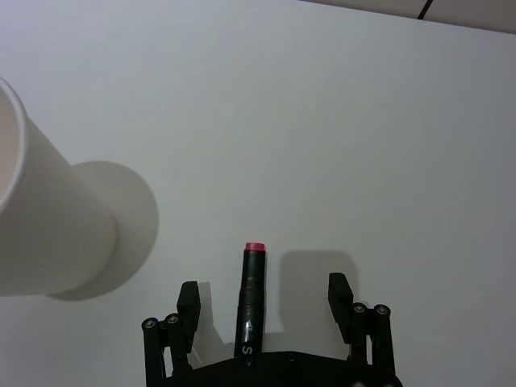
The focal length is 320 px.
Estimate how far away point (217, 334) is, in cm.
19.6
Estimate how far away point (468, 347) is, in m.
0.200
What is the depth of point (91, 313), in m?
0.196
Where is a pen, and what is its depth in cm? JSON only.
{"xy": [251, 301], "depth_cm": 18.7}
